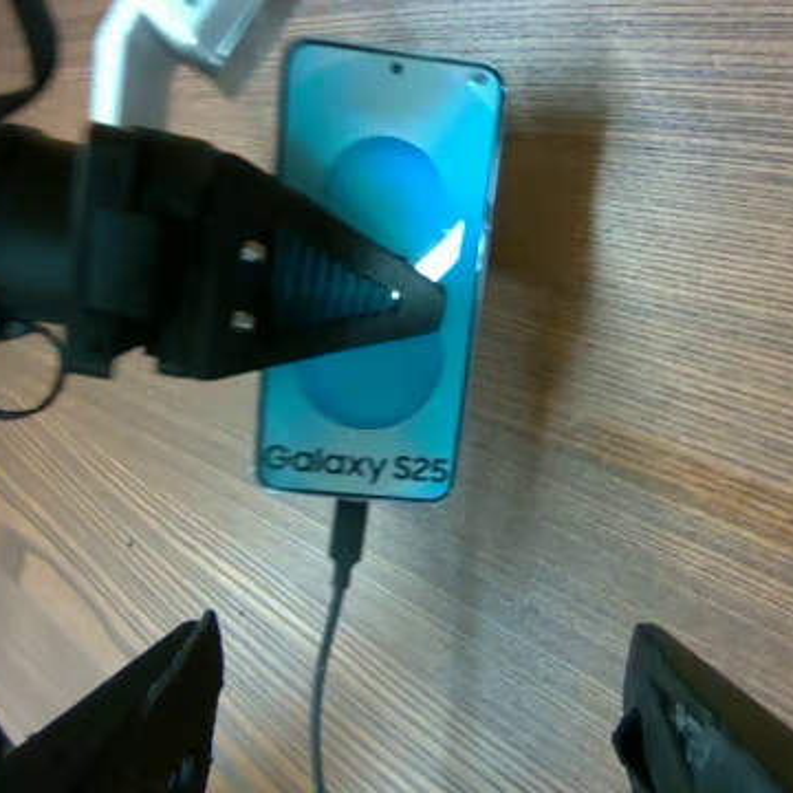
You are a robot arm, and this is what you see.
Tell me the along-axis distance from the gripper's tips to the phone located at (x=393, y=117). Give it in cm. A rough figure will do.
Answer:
~15 centimetres.
